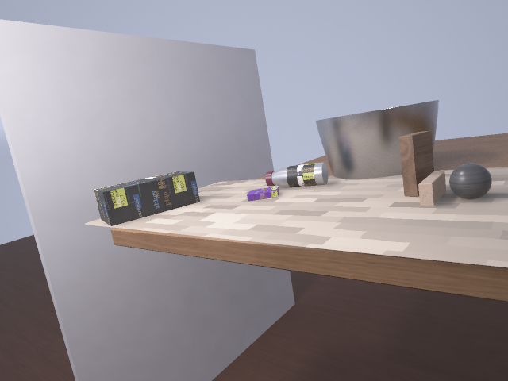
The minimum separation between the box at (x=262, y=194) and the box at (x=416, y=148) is 22 centimeters.
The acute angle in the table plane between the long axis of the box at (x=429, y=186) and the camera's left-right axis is 51 deg.
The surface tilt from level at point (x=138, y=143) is 90 deg.
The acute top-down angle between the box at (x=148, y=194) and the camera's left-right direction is 34 deg.
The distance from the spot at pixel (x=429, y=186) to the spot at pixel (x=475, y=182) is 5 centimeters.
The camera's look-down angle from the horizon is 10 deg.
